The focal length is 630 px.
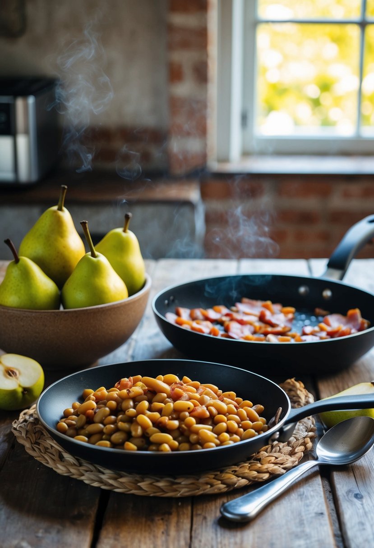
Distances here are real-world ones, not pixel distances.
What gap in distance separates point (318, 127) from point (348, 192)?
19.5 inches

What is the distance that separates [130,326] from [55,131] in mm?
1934

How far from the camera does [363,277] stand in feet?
5.42

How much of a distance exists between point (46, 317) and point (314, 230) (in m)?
1.99

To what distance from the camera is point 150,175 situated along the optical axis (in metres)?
2.86

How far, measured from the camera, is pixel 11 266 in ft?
3.36

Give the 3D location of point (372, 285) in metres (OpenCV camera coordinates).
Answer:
(0.47, 0.03, 1.60)

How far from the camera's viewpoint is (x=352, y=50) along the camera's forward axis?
2.90m

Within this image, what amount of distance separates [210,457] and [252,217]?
2.16 meters

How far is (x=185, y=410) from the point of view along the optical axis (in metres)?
0.77

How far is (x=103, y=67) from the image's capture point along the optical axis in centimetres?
282

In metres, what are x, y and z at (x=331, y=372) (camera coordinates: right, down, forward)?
(0.25, 0.17, 1.09)

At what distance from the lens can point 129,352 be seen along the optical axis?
122 cm

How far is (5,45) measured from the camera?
284 cm

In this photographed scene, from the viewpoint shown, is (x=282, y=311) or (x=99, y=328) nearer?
(x=99, y=328)

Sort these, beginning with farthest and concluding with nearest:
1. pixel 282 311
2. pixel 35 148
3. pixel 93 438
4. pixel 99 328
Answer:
1. pixel 35 148
2. pixel 282 311
3. pixel 99 328
4. pixel 93 438

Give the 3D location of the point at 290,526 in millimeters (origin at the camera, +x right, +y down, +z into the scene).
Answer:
(115, 280, 698)

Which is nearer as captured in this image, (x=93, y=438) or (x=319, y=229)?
(x=93, y=438)

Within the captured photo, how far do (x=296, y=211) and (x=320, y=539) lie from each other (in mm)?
2200

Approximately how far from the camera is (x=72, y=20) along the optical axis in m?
2.77

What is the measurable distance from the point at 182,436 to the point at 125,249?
477 millimetres

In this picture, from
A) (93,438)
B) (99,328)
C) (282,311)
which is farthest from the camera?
(282,311)

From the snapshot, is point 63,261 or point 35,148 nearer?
point 63,261
